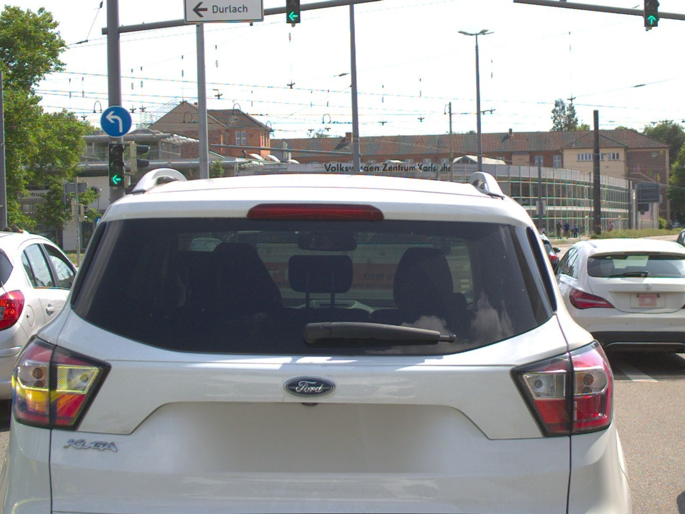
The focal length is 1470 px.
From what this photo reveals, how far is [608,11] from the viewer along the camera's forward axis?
28.2 metres

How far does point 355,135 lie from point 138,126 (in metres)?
45.0

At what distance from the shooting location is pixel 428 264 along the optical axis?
3.72 m

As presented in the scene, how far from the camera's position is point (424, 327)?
3.65 m

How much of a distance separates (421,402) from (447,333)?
0.18m

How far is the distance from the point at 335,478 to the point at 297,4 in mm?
24747

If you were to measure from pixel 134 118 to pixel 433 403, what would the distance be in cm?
2480

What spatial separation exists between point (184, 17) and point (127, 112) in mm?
2066

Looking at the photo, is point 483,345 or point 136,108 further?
point 136,108

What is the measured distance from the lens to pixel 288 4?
27.9 meters

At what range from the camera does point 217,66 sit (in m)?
35.1

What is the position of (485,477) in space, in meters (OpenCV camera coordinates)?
(0.35, 0.54, 3.64)

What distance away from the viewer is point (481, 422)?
3590mm

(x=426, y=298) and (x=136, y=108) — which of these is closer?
(x=426, y=298)

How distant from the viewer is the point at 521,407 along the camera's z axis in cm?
362

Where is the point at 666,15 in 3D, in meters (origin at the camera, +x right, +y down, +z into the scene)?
(6.17, -4.57, 27.87)

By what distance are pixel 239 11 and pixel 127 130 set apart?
308cm

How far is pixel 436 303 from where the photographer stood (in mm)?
3651

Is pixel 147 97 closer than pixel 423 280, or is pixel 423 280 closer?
pixel 423 280

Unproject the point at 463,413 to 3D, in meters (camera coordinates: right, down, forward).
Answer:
(0.30, 0.38, 3.62)

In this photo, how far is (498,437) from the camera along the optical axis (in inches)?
143
